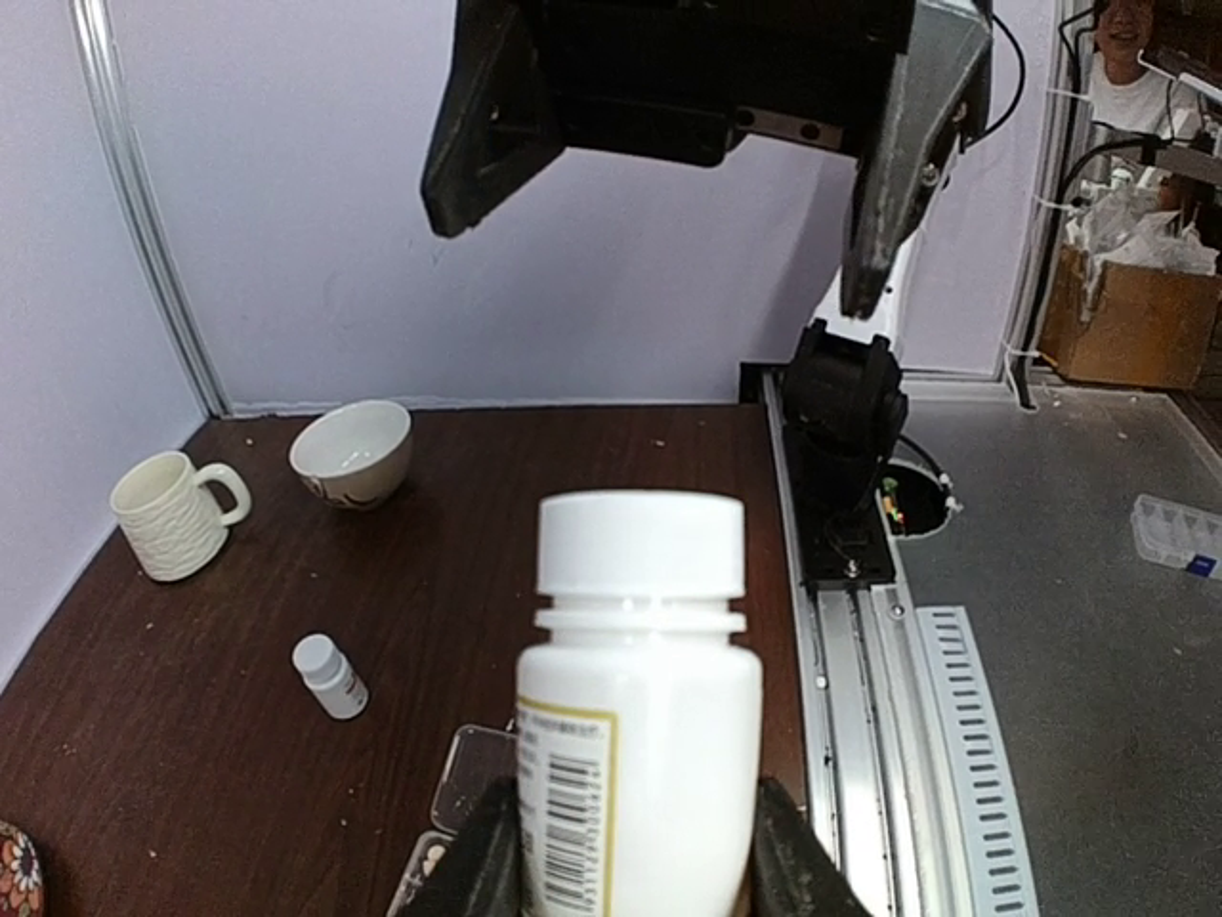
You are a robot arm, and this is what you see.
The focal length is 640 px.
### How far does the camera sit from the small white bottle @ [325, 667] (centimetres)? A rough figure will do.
The depth of the small white bottle @ [325, 667] is 36 centimetres.

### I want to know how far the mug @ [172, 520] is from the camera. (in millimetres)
The mug @ [172, 520] appears at a camera distance of 470 millimetres.

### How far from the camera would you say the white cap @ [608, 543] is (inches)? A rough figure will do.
Along the camera's viewing axis, the white cap @ [608, 543] is 3 inches out.

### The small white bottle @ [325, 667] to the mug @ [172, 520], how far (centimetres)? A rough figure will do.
Between the small white bottle @ [325, 667] and the mug @ [172, 520], the distance is 25 centimetres.

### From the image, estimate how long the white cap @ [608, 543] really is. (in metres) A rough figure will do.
Judging from the image, the white cap @ [608, 543] is about 0.03 metres long.

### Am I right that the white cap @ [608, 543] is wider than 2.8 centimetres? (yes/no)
No.

